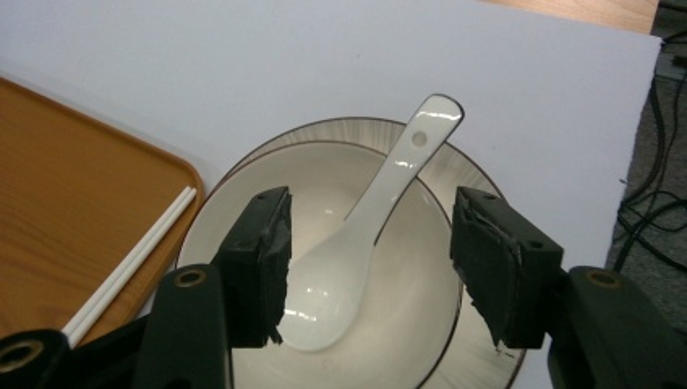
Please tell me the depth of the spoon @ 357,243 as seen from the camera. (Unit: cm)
16.1
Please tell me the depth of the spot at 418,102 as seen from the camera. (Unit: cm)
25.4
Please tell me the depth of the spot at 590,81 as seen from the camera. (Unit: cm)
24.3
